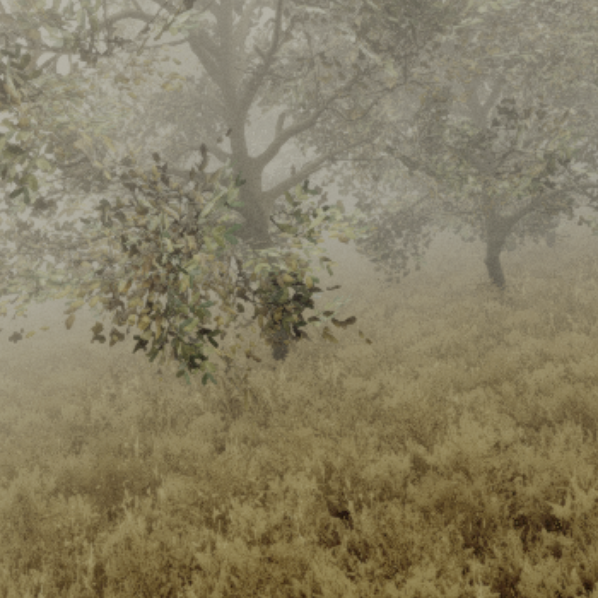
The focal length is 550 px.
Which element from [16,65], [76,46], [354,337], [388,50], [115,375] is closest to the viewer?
[16,65]

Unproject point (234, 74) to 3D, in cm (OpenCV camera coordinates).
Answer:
(-133, -468, 1070)

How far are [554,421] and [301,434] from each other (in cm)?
293

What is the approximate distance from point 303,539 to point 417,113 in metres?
9.16

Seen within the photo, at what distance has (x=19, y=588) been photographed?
4.93 meters

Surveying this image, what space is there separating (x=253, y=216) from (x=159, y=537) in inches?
254

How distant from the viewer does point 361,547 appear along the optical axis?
518cm

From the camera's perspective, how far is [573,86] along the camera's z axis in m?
12.4

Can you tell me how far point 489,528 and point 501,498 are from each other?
0.86ft

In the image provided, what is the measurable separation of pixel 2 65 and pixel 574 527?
6.15 m

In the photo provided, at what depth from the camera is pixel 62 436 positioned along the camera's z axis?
7.80 m

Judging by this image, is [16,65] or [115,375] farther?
[115,375]

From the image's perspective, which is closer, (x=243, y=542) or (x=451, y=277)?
(x=243, y=542)

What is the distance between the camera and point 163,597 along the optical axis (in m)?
4.73

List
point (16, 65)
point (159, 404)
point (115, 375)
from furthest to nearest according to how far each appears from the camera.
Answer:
1. point (115, 375)
2. point (159, 404)
3. point (16, 65)

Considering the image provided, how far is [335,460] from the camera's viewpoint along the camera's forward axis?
19.6 ft

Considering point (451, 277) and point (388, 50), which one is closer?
point (388, 50)

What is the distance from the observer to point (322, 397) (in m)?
8.45

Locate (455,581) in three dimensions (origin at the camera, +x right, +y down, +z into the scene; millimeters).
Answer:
(1040, 1930, 4510)

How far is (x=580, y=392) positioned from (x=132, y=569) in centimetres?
512

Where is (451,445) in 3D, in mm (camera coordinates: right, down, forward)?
(1362, 1292, 5733)

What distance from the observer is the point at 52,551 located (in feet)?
16.8

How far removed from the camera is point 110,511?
6309 mm
